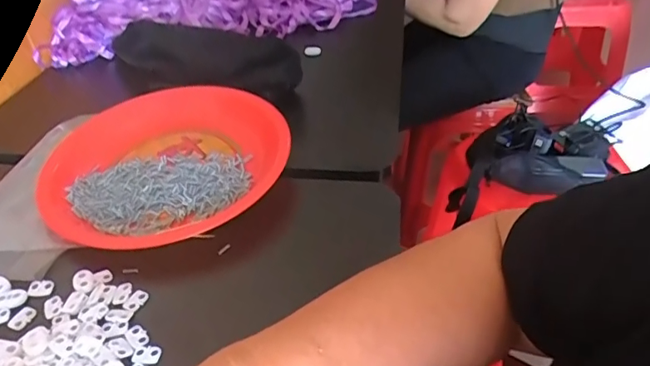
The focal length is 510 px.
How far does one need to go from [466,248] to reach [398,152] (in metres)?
0.842

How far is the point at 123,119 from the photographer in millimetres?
522

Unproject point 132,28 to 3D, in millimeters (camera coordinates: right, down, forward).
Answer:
(-238, -191, 630)

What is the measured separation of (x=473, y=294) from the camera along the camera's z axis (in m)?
0.312

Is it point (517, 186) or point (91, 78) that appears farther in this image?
point (517, 186)

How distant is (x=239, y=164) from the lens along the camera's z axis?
49.2 centimetres

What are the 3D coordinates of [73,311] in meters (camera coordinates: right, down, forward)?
(-0.184, 0.094, 0.373)

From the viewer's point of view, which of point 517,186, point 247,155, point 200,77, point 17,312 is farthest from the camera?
point 517,186

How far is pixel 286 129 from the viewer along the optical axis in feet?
1.605

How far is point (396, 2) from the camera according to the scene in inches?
29.81

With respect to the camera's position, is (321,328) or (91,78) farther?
(91,78)

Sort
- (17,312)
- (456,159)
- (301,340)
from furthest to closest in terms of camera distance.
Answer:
(456,159) → (17,312) → (301,340)

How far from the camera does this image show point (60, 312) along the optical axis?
373mm

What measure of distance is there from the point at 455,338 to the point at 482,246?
66 mm

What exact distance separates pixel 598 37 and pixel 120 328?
1884 mm

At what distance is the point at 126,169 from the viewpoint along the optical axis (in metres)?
0.492

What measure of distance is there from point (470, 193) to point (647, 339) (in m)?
0.667

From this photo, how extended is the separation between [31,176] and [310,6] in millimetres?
486

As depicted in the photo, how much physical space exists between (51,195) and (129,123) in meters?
0.110

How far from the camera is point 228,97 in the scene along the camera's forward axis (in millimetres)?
536

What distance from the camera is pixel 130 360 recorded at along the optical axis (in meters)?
0.341

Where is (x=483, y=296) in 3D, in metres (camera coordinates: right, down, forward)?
(0.097, 0.069, 0.311)

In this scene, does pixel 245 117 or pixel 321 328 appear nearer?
pixel 321 328
